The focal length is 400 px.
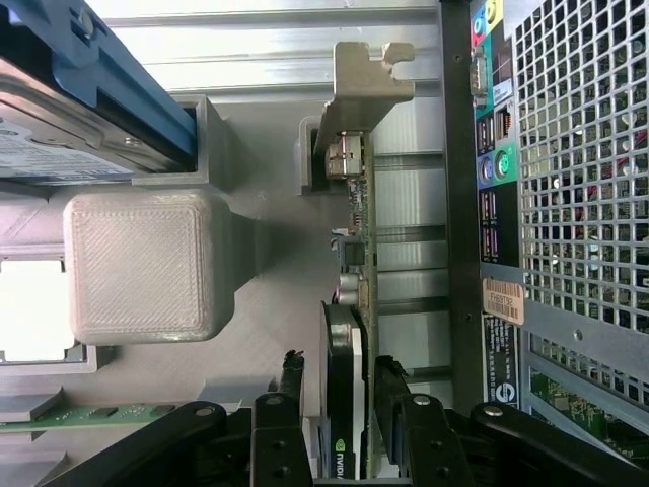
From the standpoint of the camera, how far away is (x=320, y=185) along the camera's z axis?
0.20 metres

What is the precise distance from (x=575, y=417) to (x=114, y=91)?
0.25 m

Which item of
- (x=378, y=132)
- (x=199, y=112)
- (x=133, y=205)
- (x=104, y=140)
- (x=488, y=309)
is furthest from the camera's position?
(x=378, y=132)

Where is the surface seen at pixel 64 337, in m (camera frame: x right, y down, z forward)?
(-0.126, 0.044, 0.193)

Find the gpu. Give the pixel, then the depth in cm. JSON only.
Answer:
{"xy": [345, 326], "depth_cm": 14.3}

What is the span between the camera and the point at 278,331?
21.5 centimetres

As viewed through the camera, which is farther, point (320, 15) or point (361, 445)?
point (320, 15)

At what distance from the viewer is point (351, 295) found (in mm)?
146

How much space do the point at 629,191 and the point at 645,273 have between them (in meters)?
0.02

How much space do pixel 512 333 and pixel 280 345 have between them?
122 millimetres

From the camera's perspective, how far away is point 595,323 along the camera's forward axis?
0.12 metres

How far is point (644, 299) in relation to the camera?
107mm

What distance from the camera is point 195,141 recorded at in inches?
6.74

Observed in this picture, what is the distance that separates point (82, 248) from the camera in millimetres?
71

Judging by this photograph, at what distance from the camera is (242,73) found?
0.21 m

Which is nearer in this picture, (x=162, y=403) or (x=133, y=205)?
(x=133, y=205)

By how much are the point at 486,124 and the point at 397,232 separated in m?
0.07

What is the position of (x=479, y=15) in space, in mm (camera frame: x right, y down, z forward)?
(74, -111, 189)
